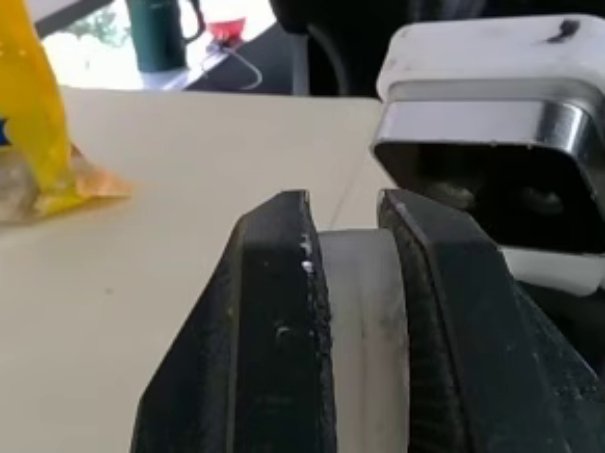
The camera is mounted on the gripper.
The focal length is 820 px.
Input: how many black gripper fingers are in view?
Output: two
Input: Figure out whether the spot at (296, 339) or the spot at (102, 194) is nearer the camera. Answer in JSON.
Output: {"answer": "spot at (296, 339)"}
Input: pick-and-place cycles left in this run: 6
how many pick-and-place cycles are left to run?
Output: There are 6 cycles left in this run.
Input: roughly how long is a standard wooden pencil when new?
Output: about 19 cm
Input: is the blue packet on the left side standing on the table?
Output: the packet there is mostly yellow, not blue
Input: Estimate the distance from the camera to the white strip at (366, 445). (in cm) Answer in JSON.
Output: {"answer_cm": 8.2}
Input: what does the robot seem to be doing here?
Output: It seems to be gripping a pale, translucent piece and moving it over the table.
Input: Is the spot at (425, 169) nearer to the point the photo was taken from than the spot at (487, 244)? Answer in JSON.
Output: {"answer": false}
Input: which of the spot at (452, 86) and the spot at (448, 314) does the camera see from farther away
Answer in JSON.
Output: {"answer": "spot at (452, 86)"}
